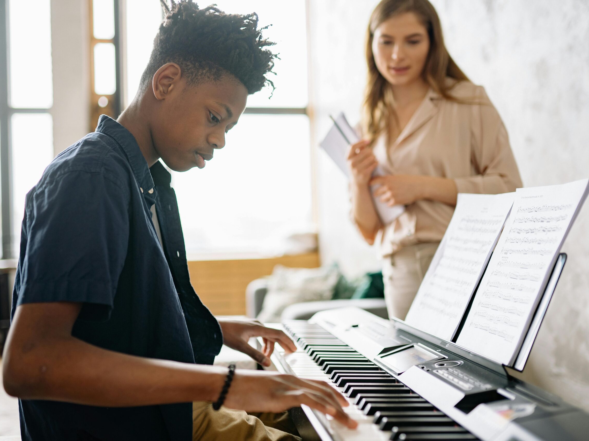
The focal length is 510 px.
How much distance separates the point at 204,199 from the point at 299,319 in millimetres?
2879

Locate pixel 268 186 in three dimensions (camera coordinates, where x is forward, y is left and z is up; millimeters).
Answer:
(5547, 288, 377)

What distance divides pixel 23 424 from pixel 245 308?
14.0 feet

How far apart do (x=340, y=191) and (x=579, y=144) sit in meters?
2.83

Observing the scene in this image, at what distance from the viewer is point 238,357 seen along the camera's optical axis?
149cm

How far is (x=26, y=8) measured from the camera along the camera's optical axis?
200 inches

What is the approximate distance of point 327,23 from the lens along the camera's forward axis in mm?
4891

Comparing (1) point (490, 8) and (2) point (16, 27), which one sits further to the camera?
(2) point (16, 27)

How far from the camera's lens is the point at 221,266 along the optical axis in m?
5.04

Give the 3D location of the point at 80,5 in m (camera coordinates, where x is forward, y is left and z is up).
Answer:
(4.98, 2.11, 2.13)

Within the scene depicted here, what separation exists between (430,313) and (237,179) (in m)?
4.52

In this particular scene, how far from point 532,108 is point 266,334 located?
1.47m

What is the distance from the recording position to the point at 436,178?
1.54 metres

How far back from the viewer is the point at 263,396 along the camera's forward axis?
722 mm

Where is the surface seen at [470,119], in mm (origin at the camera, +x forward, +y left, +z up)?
(1590, -548, 316)

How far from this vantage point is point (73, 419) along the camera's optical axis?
31.2 inches

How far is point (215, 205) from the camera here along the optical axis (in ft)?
17.8

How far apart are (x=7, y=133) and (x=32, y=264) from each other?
5114 mm

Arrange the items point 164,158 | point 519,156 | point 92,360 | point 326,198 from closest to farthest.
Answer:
point 92,360, point 164,158, point 519,156, point 326,198

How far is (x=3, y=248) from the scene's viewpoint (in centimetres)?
504

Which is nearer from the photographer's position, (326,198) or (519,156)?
(519,156)

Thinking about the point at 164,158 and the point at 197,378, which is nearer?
the point at 197,378

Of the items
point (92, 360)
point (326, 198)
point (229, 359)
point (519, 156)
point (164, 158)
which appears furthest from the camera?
point (326, 198)
